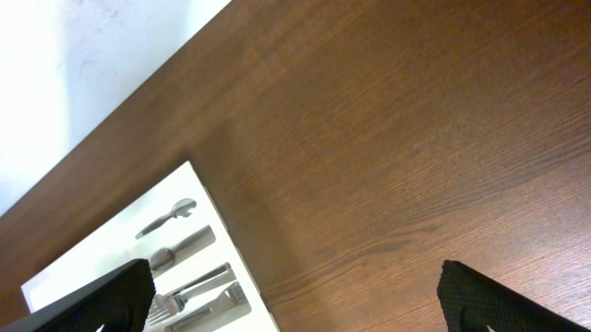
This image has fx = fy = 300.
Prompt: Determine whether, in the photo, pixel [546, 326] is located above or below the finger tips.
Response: below

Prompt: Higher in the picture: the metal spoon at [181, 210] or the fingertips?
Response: the metal spoon at [181, 210]

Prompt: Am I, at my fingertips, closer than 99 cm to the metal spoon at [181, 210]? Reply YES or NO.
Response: YES

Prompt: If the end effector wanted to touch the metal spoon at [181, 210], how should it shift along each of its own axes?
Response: 17.6 cm left, 18.7 cm down, 32.1 cm forward

